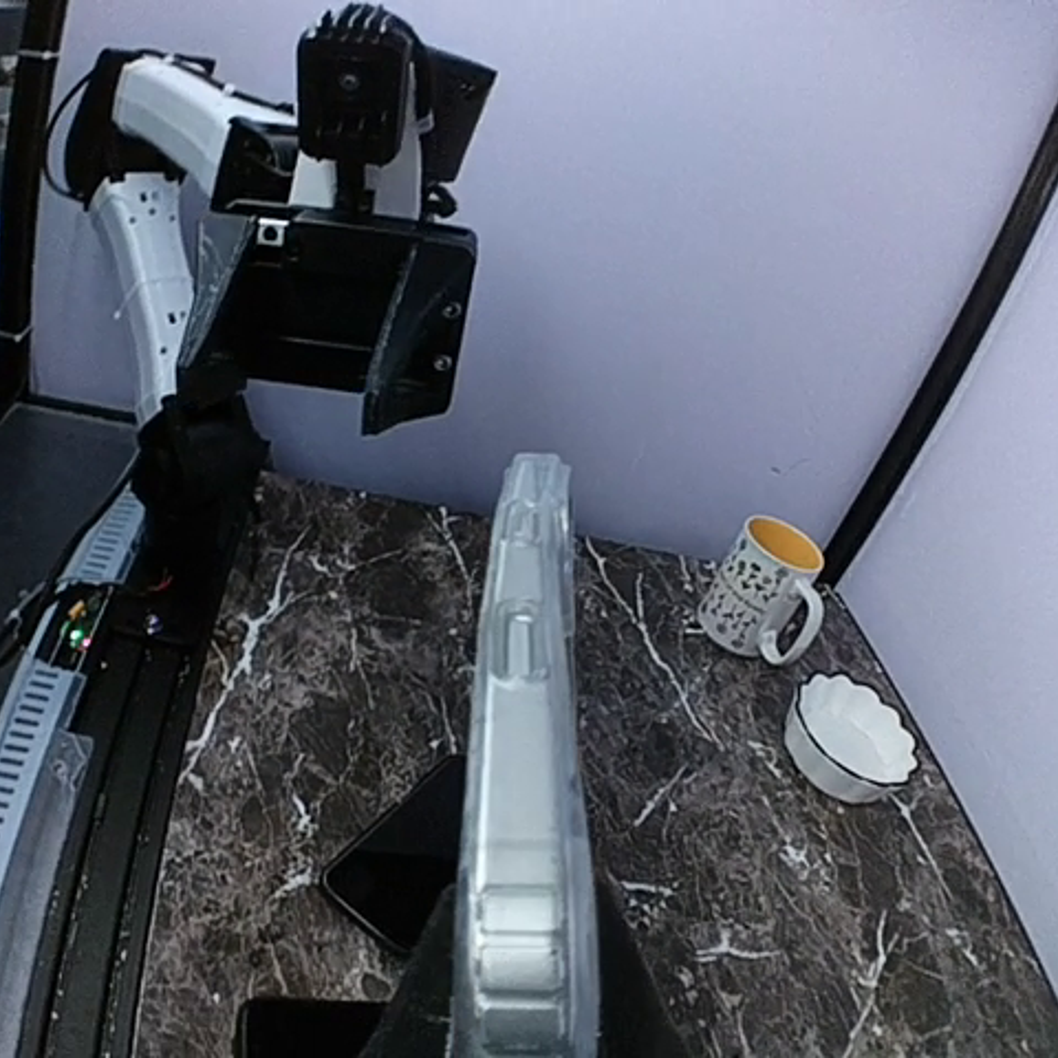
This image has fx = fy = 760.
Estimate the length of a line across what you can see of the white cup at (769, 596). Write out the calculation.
Real size: about 13.7 cm
Edge pixels: (740, 656), (801, 534)
Apparent size = sqrt((801 - 740)^2 + (656 - 534)^2) = 136 px
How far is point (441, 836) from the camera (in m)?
0.452
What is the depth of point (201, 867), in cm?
38.5
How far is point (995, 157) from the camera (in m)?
0.665
